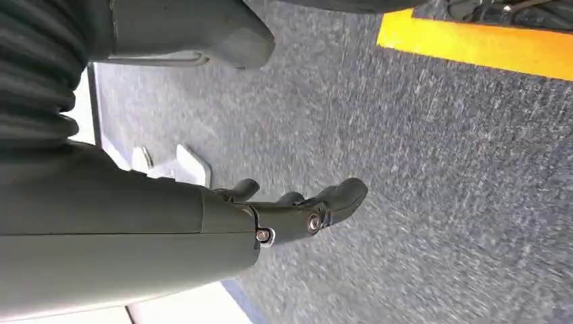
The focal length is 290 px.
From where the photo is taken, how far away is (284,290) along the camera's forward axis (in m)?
1.221

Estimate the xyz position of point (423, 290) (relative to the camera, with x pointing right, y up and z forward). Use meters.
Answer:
(0.353, -0.329, 0.752)

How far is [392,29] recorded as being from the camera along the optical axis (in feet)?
2.259

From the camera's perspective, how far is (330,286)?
39.78 inches

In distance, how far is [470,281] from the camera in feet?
2.168

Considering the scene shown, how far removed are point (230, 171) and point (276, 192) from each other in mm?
331

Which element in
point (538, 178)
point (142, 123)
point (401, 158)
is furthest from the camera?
point (142, 123)

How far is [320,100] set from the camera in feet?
2.946

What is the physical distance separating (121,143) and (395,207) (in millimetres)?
2656

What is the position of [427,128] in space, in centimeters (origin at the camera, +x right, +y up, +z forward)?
(32.5, 8.2, 67.3)

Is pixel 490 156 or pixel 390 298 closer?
pixel 490 156

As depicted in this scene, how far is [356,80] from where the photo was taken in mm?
791

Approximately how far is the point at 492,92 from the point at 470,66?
0.067 metres

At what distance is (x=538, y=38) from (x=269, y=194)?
916 millimetres

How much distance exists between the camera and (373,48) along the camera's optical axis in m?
0.738

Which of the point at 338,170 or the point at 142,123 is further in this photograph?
the point at 142,123

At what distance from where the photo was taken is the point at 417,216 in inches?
28.72

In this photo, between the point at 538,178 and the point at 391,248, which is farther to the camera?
the point at 391,248

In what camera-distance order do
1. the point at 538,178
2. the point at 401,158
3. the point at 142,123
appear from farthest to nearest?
the point at 142,123 → the point at 401,158 → the point at 538,178

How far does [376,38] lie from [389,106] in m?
0.171

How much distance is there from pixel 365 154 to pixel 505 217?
34.4 centimetres

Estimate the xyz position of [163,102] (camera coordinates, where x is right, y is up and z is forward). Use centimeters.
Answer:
(-76.7, 38.6, 181.5)

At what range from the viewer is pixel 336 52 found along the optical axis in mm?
823
